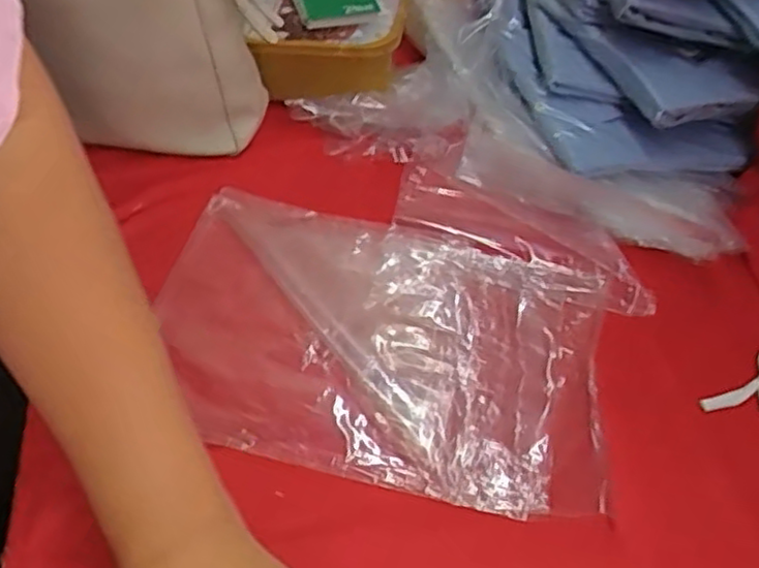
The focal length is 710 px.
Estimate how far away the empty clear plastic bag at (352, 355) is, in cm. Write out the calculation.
Edges: (154, 306), (599, 418)
Actual size: about 35.4 cm
Apparent size = sqrt((599 - 154)^2 + (418 - 306)^2) = 459 px
Depth = focal length * actual size / apparent size = 710 * 35.4 / 459 = 54.8 cm
